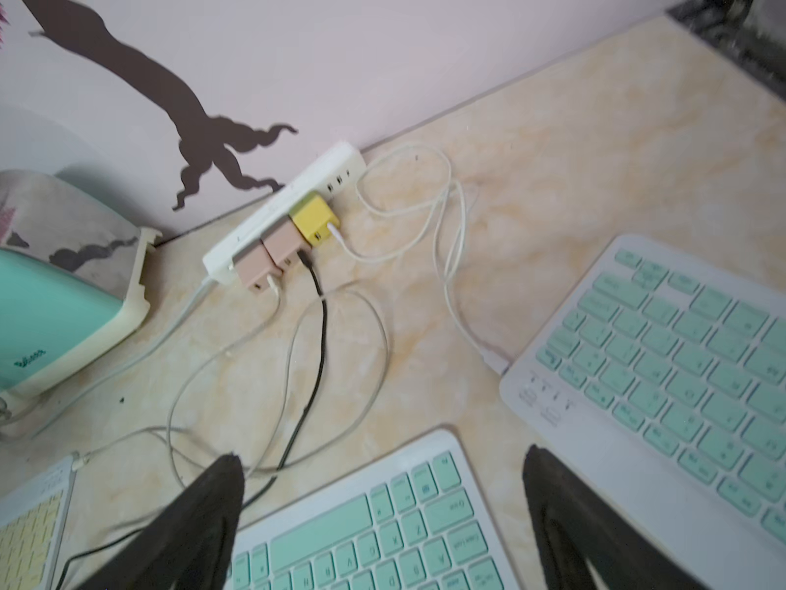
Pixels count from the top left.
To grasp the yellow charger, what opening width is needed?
1.7 inches
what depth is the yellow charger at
15.1 inches
